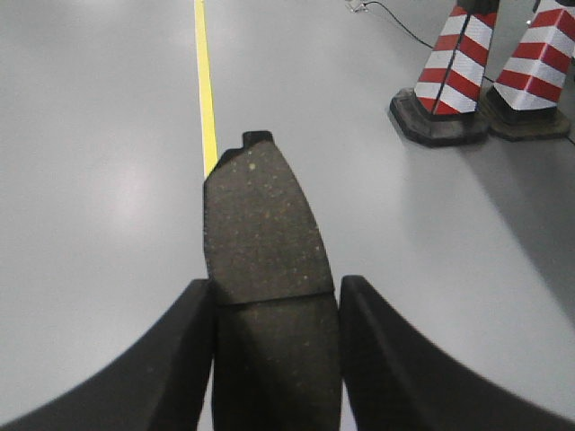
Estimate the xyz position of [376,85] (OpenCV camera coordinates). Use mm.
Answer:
(463, -516, 2078)

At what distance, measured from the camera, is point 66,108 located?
6.125 feet

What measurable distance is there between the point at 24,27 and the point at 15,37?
0.11 metres

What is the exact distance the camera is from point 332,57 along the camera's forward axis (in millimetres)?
2246

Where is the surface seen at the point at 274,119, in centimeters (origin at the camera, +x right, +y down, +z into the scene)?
(-1.4, -32.1, 186.4)

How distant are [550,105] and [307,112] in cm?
98.9

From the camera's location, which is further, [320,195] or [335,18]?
[335,18]

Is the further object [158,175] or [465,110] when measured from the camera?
[465,110]

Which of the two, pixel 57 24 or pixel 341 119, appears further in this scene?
pixel 57 24

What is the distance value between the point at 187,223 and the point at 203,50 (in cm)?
114.0

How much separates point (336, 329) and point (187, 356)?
4.7 cm

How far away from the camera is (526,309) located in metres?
1.28

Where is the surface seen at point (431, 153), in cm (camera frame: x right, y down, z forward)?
(60.6, -16.5, 175.3)

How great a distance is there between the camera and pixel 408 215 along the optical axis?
1521 millimetres

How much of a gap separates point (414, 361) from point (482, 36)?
176.3 cm

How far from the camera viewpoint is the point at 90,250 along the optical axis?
1.36 metres

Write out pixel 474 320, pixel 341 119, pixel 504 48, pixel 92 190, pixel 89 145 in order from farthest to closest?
pixel 504 48
pixel 341 119
pixel 89 145
pixel 92 190
pixel 474 320

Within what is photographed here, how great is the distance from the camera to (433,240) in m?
1.45

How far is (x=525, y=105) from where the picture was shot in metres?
1.81

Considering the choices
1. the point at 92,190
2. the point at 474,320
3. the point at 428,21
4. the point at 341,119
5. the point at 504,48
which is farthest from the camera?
the point at 428,21

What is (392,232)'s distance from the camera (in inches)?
57.70

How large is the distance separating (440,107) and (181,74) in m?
1.16

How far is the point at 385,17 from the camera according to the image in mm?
2573
